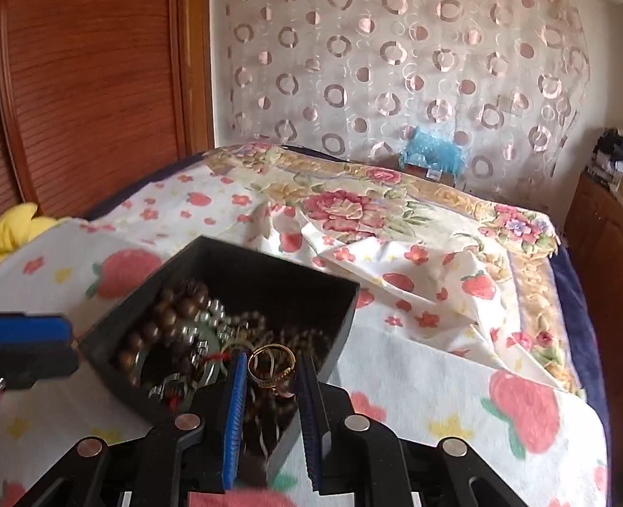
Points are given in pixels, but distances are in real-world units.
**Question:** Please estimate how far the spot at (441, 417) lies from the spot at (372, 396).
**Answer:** ~5.2 cm.

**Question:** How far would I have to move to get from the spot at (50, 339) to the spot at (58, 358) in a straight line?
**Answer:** ~1.5 cm.

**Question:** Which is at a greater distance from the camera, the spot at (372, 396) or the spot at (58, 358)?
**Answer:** The spot at (372, 396).

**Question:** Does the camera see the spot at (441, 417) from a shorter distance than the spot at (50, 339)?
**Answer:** No.

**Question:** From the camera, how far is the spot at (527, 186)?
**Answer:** ~158.8 cm.

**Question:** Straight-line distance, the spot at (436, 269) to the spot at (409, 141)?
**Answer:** ~132.2 cm.

